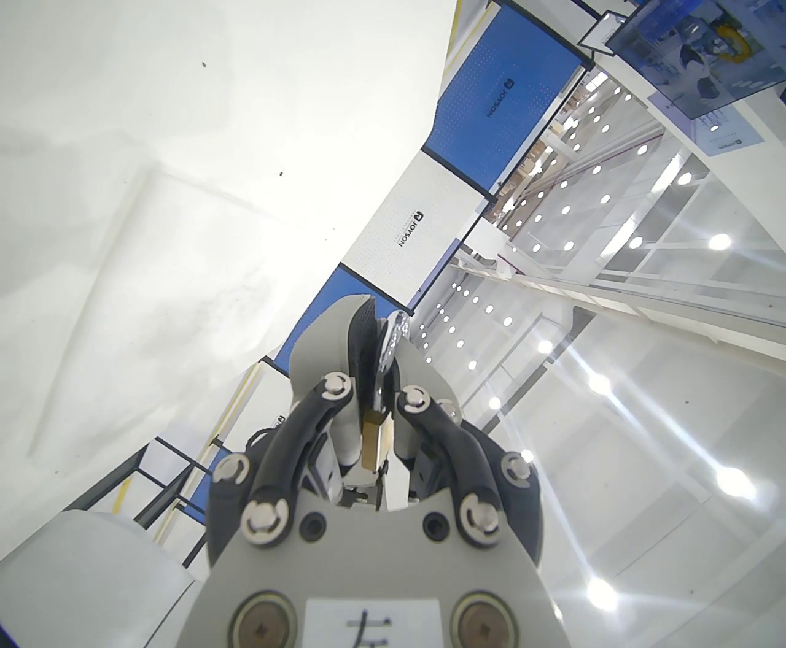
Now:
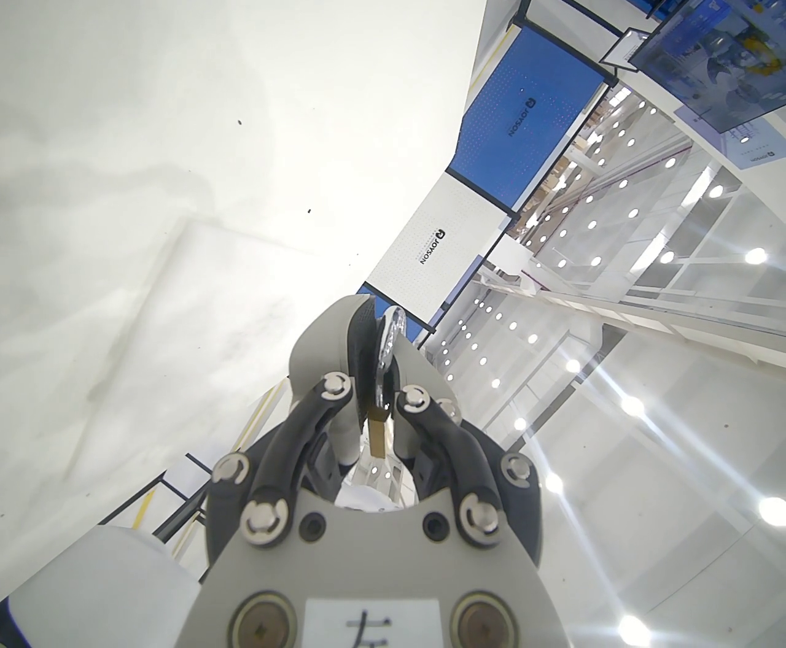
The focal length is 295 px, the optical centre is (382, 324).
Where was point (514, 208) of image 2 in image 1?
[491, 191]
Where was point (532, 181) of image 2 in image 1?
[509, 164]
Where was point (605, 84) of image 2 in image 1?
[582, 68]
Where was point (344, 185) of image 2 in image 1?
[318, 149]
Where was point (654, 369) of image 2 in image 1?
[621, 349]
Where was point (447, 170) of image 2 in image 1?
[423, 149]
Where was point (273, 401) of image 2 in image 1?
[252, 384]
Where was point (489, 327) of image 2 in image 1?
[466, 310]
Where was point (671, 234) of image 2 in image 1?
[640, 220]
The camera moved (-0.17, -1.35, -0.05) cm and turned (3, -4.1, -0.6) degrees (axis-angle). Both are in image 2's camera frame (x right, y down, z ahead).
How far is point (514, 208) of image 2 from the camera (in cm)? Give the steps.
In image 1: (491, 191)
Lens distortion: small
Without the rotation = (491, 191) rotated by (-3, 4.1, 0.6) degrees = (514, 207)
Disparity in y = 207 - 208 = -1 px, too small to triangulate
Estimated depth ≈ 294.8 cm
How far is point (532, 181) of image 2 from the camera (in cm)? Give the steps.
In image 1: (509, 164)
Lens distortion: small
Without the rotation = (509, 164) rotated by (-3, 4.1, 0.6) degrees = (533, 180)
Disparity in x = 533 - 532 = 1 px, too small to triangulate
Estimated depth ≈ 285.5 cm
